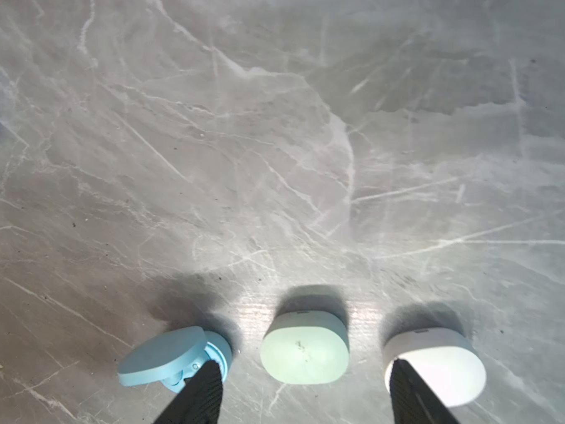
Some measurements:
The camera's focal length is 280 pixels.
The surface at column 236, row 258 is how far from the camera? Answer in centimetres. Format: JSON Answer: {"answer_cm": 20.5}
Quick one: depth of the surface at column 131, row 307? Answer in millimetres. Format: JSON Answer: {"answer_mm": 236}
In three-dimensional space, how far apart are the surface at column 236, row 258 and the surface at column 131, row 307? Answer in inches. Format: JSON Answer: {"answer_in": 4.0}
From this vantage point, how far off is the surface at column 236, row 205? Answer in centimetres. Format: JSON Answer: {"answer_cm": 19.7}
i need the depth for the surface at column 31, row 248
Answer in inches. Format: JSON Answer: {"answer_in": 9.7}
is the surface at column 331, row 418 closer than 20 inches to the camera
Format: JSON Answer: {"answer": true}
